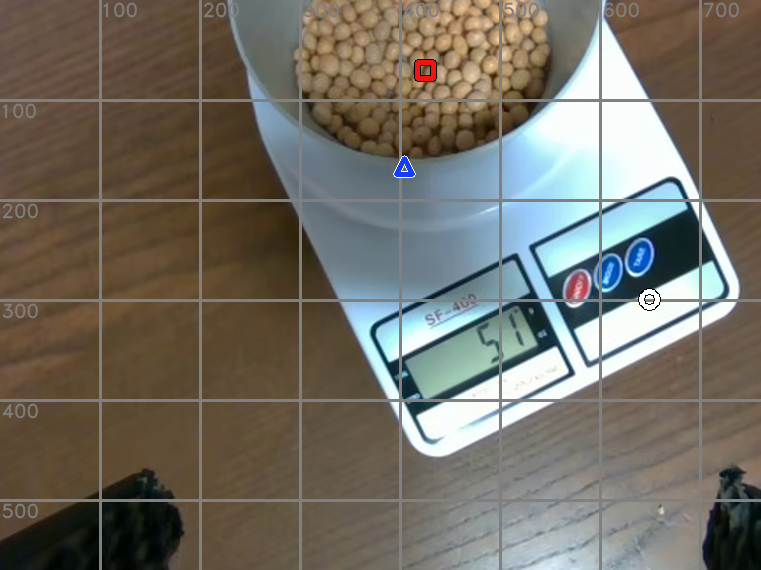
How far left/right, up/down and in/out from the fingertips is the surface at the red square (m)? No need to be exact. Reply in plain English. Approximately 0.01 m left, 0.06 m up and 0.16 m forward.
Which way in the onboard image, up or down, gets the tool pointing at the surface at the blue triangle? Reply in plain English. Shift up, then it points at the surface at the blue triangle.
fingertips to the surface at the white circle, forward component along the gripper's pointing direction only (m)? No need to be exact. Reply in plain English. Around 0.14 m to go.
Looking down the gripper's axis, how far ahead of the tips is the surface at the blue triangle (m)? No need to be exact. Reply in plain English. I'd say 0.12 m.
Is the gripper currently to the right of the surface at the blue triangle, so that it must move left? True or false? True.
